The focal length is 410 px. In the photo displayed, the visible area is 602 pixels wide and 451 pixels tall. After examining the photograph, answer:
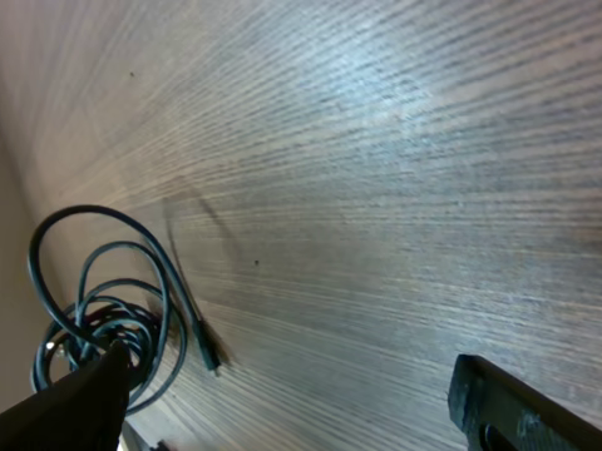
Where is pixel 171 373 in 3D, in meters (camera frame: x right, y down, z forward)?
(-0.129, 0.148, 0.401)

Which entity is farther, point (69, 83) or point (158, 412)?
point (158, 412)

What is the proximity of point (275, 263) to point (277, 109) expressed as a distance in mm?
78

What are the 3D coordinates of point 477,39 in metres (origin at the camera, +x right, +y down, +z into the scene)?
(0.045, -0.048, 0.105)

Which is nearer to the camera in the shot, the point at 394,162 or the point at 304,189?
the point at 394,162

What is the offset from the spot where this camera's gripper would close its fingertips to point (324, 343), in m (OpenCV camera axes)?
(0.013, 0.024, 0.105)

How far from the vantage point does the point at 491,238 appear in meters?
0.120

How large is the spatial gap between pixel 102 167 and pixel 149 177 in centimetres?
10.6

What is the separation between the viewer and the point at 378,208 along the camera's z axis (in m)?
0.147

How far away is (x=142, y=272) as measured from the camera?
38.2 centimetres

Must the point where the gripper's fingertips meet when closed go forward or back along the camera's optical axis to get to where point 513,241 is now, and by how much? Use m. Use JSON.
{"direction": "forward", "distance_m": 0.020}

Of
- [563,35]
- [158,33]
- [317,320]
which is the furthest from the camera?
[158,33]

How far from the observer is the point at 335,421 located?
0.709 ft

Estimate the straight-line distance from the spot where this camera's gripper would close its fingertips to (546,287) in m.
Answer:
0.074

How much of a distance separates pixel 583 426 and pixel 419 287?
0.082 metres

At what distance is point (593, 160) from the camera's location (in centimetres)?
9.5

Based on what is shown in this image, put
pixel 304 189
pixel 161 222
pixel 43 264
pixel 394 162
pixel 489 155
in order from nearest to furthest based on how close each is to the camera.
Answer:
1. pixel 489 155
2. pixel 394 162
3. pixel 304 189
4. pixel 161 222
5. pixel 43 264

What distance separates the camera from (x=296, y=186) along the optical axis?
6.94 inches

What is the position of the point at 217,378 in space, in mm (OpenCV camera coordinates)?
(-67, 124, 326)

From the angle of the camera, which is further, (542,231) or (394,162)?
(394,162)

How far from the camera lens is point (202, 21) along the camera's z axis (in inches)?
7.34

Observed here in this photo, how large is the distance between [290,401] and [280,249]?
0.345ft

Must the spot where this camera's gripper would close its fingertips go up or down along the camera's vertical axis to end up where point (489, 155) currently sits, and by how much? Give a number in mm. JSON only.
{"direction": "up", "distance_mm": 54}

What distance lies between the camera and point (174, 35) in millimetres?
208

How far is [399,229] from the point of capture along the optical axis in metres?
0.143

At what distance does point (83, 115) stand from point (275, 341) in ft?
0.898

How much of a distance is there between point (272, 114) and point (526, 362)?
0.424 ft
